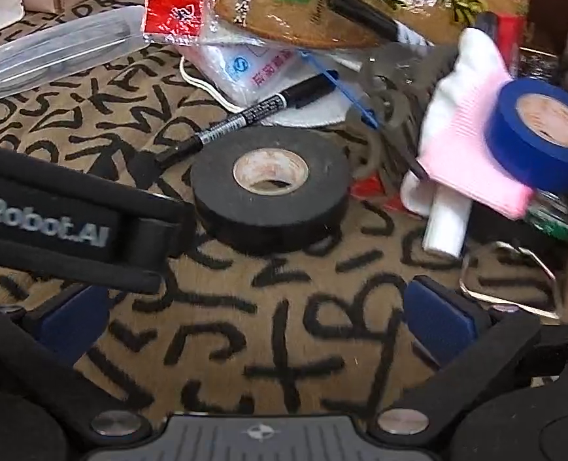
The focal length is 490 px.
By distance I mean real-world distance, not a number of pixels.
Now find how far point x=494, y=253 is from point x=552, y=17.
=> ~24.4 centimetres
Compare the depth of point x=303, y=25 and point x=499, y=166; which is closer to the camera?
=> point x=499, y=166
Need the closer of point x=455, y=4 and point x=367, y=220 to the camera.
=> point x=367, y=220
